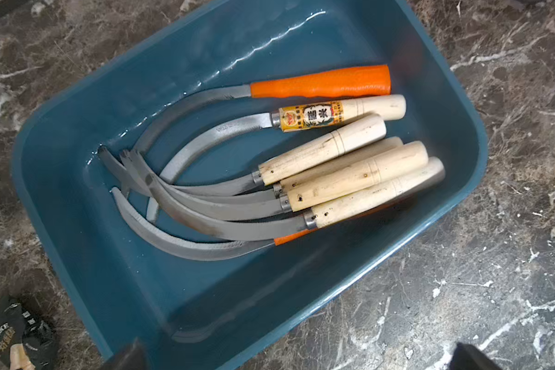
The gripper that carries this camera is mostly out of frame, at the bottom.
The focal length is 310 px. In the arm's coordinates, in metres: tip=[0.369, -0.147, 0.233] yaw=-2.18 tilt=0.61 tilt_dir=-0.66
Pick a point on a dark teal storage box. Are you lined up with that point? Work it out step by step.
Dark teal storage box: at (243, 52)
Going straight down, the gripper lands at: (293, 272)
Gap right in the picture ≈ -0.051 m
Gap up in the picture ≈ 0.211 m
Picture right, in the arm's axes = (cos(yaw), sin(yaw)) = (cos(-2.18), sin(-2.18)) = (-0.572, -0.820)
Picture up, in the arm's axes = (-sin(yaw), cos(yaw)) = (0.820, -0.572)
Move = gap right · picture right + gap up · picture up = -0.051 · (-0.572, -0.820) + 0.211 · (0.820, -0.572) = (0.202, -0.079) m
Target = tip + move = (0.369, -0.147) + (0.202, -0.079) = (0.571, -0.226) m
Distance to move = √(0.202² + (-0.079)²) = 0.217 m
Lined up (within 0.02 m)? 0.217 ≥ 0.02, so no
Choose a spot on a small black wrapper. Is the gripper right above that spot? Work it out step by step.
Small black wrapper: at (19, 339)
Going straight down, the gripper lands at: (293, 272)
Gap right in the picture ≈ -0.247 m
Gap up in the picture ≈ -0.052 m
Picture right, in the arm's axes = (cos(yaw), sin(yaw)) = (cos(-2.18), sin(-2.18)) = (-0.572, -0.820)
Picture up, in the arm's axes = (-sin(yaw), cos(yaw)) = (0.820, -0.572)
Move = gap right · picture right + gap up · picture up = -0.247 · (-0.572, -0.820) + (-0.052) · (0.820, -0.572) = (0.099, 0.232) m
Target = tip + move = (0.369, -0.147) + (0.099, 0.232) = (0.468, 0.085) m
Distance to move = √(0.099² + 0.232²) = 0.252 m
Lined up (within 0.02 m)? 0.252 ≥ 0.02, so no
